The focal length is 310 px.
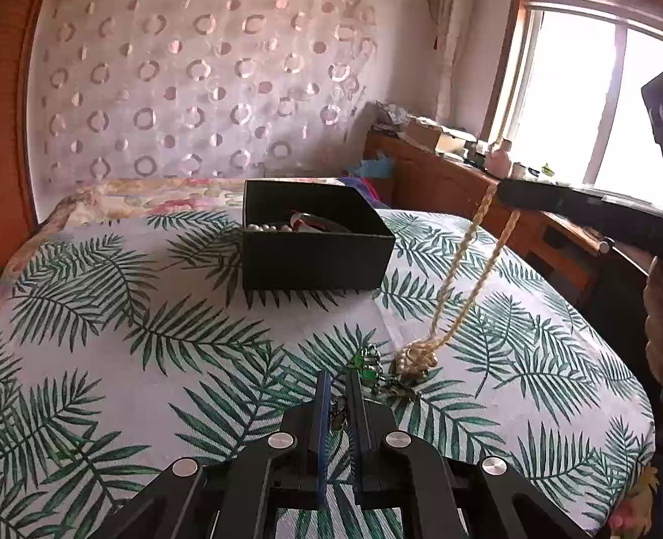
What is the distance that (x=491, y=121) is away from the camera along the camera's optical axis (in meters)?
1.685

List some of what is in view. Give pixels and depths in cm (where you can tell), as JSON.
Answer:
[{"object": "black open box", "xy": [314, 243], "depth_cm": 24.0}, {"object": "gold bead necklace", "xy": [416, 358]}, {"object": "cloth", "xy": [222, 371], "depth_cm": 18.1}]

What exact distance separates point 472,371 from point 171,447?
0.219 metres

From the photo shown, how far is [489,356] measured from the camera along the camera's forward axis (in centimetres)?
23.4

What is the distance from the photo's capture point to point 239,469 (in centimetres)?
5.6

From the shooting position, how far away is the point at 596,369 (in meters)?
0.241

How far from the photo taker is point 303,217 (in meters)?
0.316

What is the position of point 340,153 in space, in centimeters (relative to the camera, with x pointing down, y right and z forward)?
(-87.1, 6.0, 219.6)

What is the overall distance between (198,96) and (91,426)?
2019 millimetres

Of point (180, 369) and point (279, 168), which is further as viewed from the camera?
point (279, 168)

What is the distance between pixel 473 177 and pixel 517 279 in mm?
1266

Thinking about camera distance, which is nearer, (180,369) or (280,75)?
(180,369)

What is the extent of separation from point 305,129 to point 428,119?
83.6cm

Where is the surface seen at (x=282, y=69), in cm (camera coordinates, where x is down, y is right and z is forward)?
(-132.6, -32.2, 170.7)

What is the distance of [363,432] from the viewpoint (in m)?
0.074

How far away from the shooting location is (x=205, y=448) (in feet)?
0.443

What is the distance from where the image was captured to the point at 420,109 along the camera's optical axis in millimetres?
2087

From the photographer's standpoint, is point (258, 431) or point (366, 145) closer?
point (258, 431)
